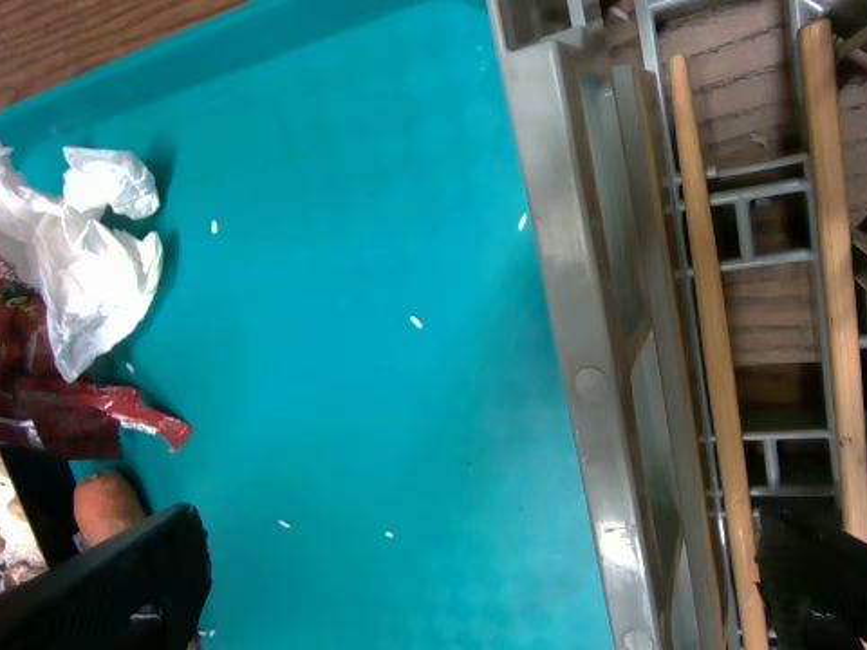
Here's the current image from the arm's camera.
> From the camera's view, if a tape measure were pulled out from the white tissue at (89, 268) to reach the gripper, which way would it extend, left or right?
Right.
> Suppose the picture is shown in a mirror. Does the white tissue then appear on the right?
Yes.
